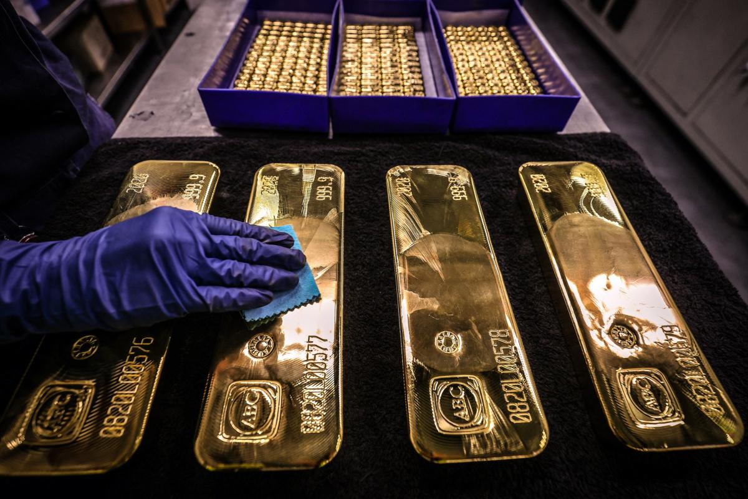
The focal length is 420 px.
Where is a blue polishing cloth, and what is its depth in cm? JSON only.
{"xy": [285, 296], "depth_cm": 28.1}
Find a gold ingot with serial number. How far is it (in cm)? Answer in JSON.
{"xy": [284, 350], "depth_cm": 26.6}
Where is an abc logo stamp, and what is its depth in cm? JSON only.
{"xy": [57, 413], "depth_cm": 24.5}
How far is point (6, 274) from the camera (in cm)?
24.9
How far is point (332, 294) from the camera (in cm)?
28.8
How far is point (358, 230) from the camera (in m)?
0.34
